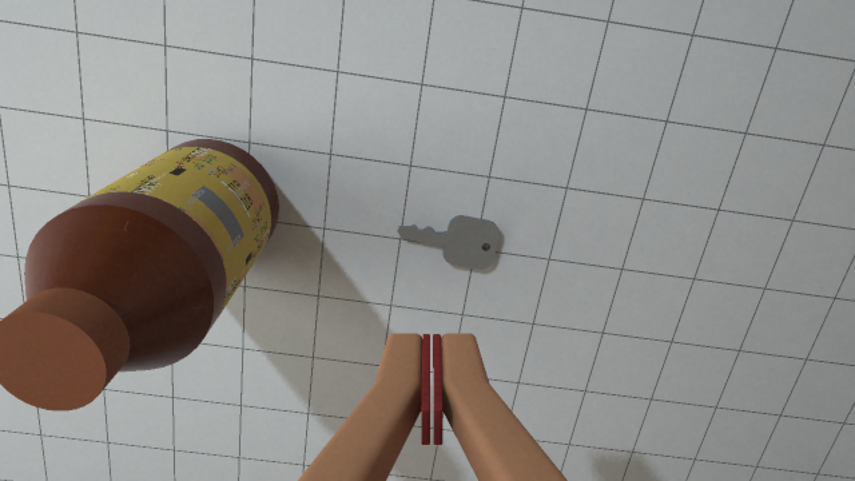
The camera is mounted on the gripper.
Operator: What advance is still needed to bring the fingertips level with the bottle? Answer in inches.
Robot: 0.5 in
Operator: Give the lateral move that would center the gripper on the bottle. Answer in inches.
Robot: left 3.3 in
Operator: How much should the hand move in the plane perpendicular to the gripper's axis to point right at the surface at (684, 50)? Answer in inches.
Robot: right 4.1 in; up 2.6 in
Operator: To line the tool tip up with the bottle, do you move up or down in the image?
Robot: up
Operator: sideways offset the key vs gripper
Answer in inches.
Robot: right 0.5 in
Operator: Gripper needs to face the surface at (352, 8). What's the shift across and up/down? Answer in inches.
Robot: left 1.3 in; up 3.3 in
Operator: Checking alignment with the surface at (269, 255): does the arm go left or right?
Robot: left
